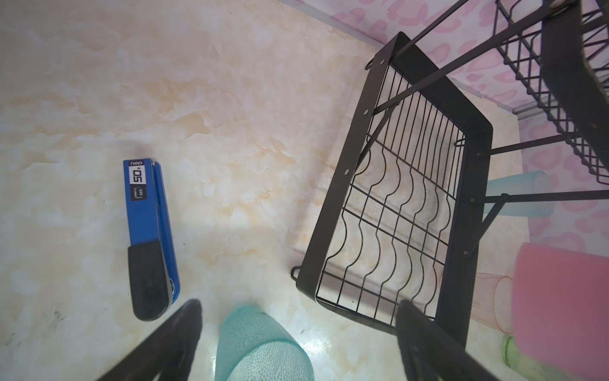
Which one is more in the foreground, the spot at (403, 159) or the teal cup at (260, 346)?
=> The teal cup at (260, 346).
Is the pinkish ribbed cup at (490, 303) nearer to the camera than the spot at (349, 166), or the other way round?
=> The spot at (349, 166).
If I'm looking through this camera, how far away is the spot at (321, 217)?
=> 0.285 metres.
